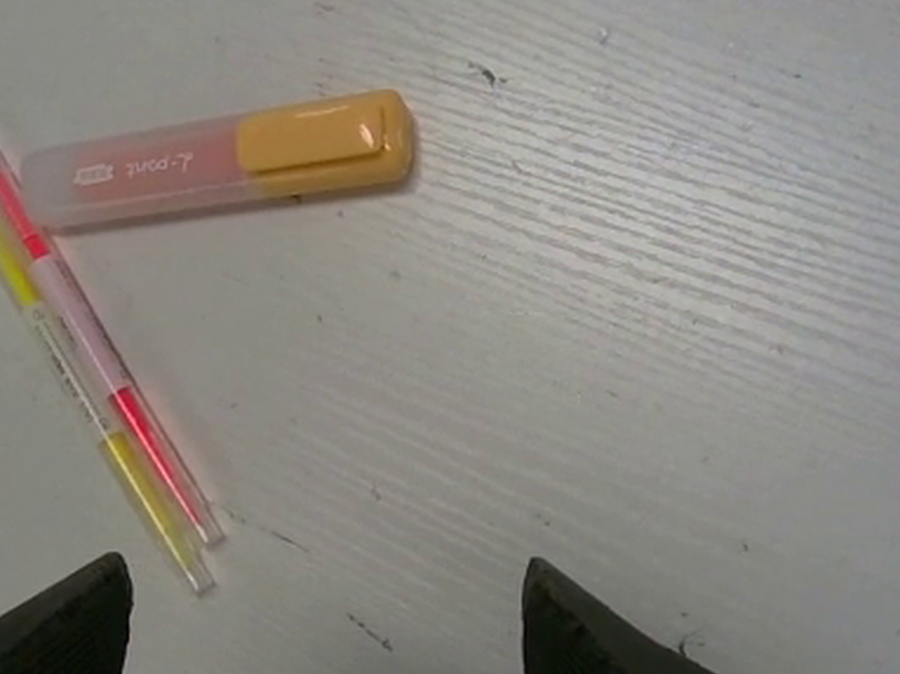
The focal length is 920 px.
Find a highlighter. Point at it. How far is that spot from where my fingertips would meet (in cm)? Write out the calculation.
Where the fingertips would meet: at (323, 576), depth ~ 14.9 cm
Highlighter: at (348, 142), depth ~ 23.9 cm
Ahead = object depth - fingertip depth = 23.9 - 14.9 = 9.0 cm
Right of the fingertips ~ 0.3 cm
Down from the fingertips ~ -10.3 cm
Total distance = sqrt(ahead**2 + right**2 + down**2) = sqrt(9.0**2 + 0.3**2 + (-10.3)**2) = 13.7 cm
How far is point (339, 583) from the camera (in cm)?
26.1
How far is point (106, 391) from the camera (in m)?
0.275
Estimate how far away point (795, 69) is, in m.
0.219
